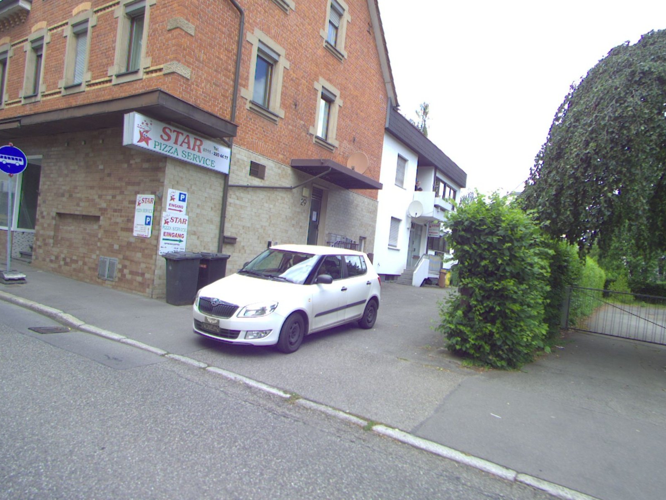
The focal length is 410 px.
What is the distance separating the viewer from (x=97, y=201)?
10.3 m

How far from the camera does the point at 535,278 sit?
6.36 m

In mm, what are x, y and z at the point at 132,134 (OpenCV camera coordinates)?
(-3860, -2134, 8137)

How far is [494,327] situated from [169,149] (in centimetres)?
718

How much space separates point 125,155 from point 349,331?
21.8 ft

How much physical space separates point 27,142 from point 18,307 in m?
7.27

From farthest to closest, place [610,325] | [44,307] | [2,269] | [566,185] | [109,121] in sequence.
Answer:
[610,325] > [2,269] > [109,121] > [44,307] > [566,185]

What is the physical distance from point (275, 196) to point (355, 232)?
4829 mm

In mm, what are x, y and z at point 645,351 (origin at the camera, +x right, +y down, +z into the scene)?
(7180, 2243, 9138)

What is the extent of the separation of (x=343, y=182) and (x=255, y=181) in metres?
3.82

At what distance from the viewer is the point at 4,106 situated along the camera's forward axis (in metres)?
13.6

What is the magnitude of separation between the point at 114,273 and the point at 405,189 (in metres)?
14.1

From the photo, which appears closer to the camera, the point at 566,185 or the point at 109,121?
the point at 566,185

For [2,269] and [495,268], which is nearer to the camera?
[495,268]

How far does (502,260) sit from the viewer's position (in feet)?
19.2

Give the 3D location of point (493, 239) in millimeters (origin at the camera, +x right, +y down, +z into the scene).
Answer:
(2301, -143, 5807)

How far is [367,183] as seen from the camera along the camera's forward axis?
13.7 m

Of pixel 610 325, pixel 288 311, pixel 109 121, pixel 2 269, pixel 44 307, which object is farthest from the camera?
pixel 610 325

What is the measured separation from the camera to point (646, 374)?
21.7 ft

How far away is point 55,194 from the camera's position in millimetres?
11527

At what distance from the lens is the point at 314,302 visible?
6232 mm

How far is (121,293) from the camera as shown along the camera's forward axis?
30.1ft

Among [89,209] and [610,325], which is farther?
[610,325]
